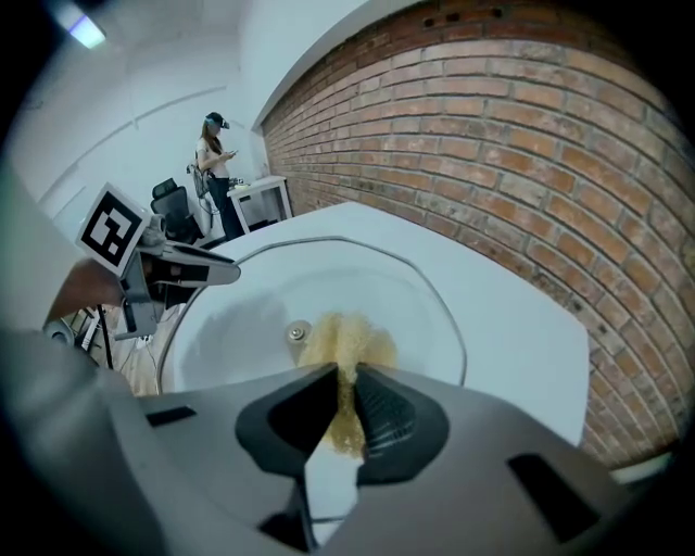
Measure how far the spot at 456,213 and the spot at 250,209 are from each other.
a: 3849 mm
b: 2578 mm
b
Pick the farther one: the sponge located at 344,343 or the spot at 245,294.
a: the spot at 245,294
b: the sponge located at 344,343
a
Quick one: the spot at 250,209 or the spot at 456,213, which is farther out from the camera?
a: the spot at 250,209
b: the spot at 456,213
a
